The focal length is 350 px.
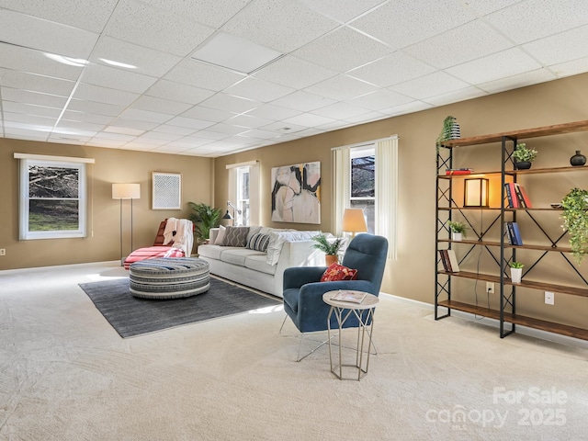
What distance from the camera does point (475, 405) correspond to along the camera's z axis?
2230 millimetres

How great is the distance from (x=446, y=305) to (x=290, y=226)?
3.28 m

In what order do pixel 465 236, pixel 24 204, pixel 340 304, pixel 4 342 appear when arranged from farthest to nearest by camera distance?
pixel 24 204 → pixel 465 236 → pixel 4 342 → pixel 340 304

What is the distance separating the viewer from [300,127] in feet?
17.9

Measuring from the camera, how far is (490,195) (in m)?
3.83

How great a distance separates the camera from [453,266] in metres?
3.95

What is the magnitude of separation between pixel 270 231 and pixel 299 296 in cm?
329

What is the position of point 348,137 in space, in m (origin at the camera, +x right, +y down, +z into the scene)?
(0.84, -1.27, 5.43)

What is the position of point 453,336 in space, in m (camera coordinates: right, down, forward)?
(1.54, 1.13, 3.44)

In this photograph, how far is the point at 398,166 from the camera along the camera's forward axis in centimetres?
471

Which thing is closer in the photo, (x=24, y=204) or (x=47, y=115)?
(x=47, y=115)

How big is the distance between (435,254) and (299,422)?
8.33ft

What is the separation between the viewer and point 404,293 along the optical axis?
469 cm

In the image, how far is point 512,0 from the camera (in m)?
2.11

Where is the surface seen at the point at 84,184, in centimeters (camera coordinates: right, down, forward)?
(-425, -73, 718)

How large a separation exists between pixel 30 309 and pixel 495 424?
189 inches

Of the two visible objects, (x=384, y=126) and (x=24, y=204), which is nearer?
(x=384, y=126)

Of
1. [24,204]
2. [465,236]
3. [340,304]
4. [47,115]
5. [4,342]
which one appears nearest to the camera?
[340,304]

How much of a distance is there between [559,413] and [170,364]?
2652 mm

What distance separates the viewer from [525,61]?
2.96 metres

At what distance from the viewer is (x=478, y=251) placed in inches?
156

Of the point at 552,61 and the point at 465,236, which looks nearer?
the point at 552,61

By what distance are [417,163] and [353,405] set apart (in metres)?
3.19
